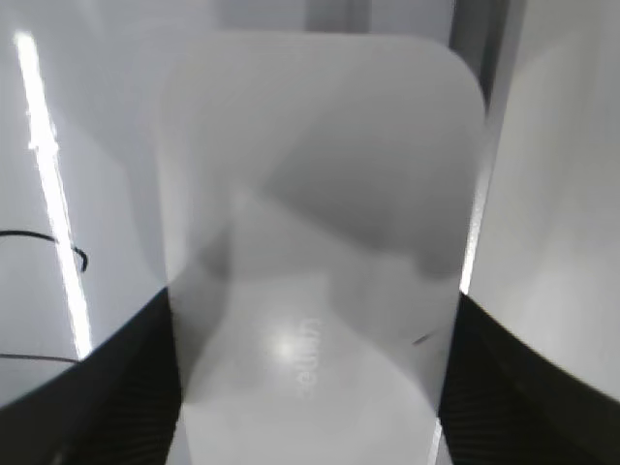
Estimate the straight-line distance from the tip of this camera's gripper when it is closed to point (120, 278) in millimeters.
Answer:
86

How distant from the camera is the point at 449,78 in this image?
8.9 centimetres

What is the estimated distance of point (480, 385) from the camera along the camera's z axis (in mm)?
85

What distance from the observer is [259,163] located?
0.094 m

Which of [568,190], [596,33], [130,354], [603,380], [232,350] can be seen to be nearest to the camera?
[130,354]

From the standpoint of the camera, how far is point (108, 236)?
6.54 inches

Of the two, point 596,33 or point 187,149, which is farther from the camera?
point 596,33

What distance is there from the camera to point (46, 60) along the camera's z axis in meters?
0.141

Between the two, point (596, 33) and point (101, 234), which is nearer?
point (596, 33)

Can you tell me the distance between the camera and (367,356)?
0.357ft

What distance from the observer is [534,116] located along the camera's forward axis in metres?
0.146

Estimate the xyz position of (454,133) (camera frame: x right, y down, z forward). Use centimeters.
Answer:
(2.7, -1.6, 9.1)

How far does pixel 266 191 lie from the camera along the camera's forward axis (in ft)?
0.314

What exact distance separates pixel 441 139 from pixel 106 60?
102 millimetres

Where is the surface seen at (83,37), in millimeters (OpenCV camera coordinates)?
(-65, -51, 137)

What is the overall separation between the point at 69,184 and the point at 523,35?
0.147 m

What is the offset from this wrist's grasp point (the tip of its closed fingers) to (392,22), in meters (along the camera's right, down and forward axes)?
(0.023, -0.078, 0.009)

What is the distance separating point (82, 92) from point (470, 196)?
11.7cm

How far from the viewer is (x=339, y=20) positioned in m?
0.131

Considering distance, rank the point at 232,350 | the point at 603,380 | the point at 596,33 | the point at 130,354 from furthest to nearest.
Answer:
1. the point at 603,380
2. the point at 596,33
3. the point at 232,350
4. the point at 130,354

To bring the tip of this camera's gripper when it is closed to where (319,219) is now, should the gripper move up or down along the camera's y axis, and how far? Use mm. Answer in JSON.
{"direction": "up", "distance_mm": 24}

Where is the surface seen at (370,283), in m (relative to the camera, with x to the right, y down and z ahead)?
(0.012, 0.015, 0.102)

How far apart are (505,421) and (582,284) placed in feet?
0.390

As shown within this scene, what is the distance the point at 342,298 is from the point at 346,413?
3.2cm

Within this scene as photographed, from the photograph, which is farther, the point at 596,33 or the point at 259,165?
the point at 596,33

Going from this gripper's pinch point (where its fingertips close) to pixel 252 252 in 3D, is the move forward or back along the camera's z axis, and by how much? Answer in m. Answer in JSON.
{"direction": "back", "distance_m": 0.021}

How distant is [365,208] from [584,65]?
0.296ft
